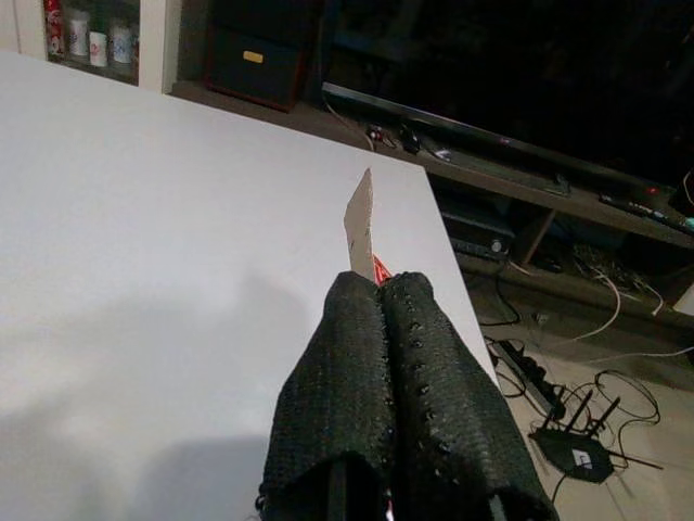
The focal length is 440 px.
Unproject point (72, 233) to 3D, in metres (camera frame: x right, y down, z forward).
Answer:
(-0.196, -0.017, 0.312)

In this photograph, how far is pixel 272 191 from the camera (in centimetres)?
45.9

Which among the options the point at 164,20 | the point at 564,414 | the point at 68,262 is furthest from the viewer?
the point at 564,414

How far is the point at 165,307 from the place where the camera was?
0.273 meters

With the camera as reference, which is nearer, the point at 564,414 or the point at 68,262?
the point at 68,262

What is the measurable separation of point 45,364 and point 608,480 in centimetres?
122.3

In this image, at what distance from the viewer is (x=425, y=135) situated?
1.233 metres

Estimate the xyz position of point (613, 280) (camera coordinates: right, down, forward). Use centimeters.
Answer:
(76.6, 6.6, 125.2)

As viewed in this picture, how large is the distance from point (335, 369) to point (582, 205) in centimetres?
122.6

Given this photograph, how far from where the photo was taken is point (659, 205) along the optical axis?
1260 mm

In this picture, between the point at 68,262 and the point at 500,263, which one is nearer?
the point at 68,262

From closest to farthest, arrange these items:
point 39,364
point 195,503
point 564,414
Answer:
1. point 195,503
2. point 39,364
3. point 564,414

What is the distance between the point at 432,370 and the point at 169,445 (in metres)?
0.180

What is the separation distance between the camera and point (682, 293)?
3.972 ft

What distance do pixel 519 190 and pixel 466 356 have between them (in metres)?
1.132

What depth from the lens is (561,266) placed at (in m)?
1.243

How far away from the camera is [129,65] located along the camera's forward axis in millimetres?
1048

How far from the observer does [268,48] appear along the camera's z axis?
101.9 cm

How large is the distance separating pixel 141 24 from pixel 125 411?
1016mm

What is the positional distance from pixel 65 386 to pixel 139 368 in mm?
33

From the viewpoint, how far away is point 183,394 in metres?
0.224

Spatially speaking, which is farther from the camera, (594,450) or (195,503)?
(594,450)

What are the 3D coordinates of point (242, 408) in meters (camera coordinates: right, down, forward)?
(-0.054, 0.078, 0.226)
